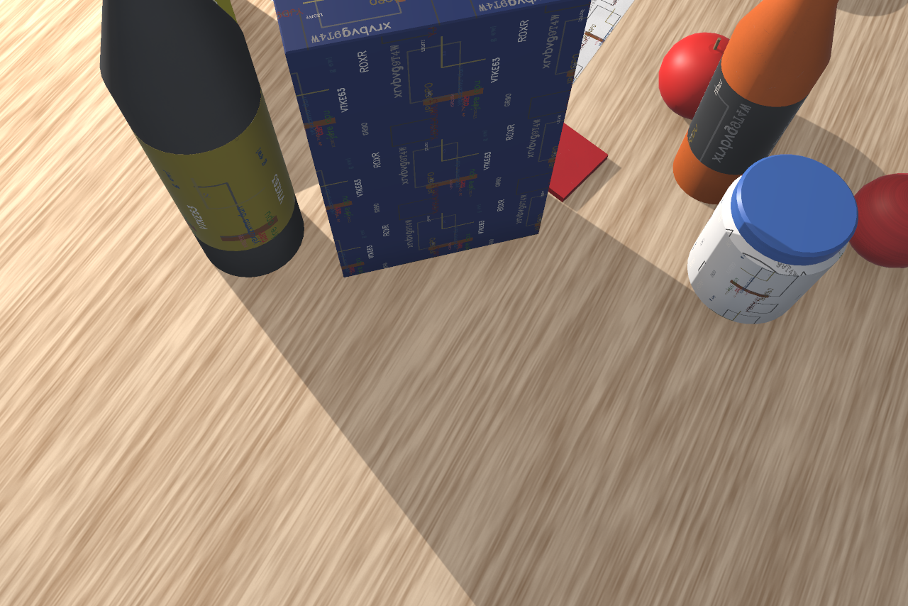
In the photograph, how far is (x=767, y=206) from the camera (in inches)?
18.39

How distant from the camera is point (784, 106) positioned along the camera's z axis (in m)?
0.48

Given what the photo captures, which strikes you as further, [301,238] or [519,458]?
[301,238]

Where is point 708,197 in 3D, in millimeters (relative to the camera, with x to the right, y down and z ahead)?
(193, -80, 581)

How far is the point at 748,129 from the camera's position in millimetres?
505

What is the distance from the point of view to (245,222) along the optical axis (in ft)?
1.61

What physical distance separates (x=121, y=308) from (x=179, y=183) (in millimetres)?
143

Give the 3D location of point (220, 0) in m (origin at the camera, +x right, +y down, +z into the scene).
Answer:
(-0.176, -0.228, 0.577)

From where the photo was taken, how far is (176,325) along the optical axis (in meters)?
0.54

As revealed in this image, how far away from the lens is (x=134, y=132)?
42.2 centimetres

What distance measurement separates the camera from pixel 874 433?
20.20 inches

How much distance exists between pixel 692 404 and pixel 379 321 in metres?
0.22

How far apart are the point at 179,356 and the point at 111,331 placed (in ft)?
0.17

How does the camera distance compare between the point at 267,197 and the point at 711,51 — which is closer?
the point at 267,197

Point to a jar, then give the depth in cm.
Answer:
(772, 238), 45.8 cm

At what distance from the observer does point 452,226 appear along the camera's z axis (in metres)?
0.53

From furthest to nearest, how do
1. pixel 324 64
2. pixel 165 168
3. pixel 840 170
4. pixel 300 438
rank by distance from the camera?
pixel 840 170 → pixel 300 438 → pixel 165 168 → pixel 324 64

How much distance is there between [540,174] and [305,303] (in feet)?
0.62
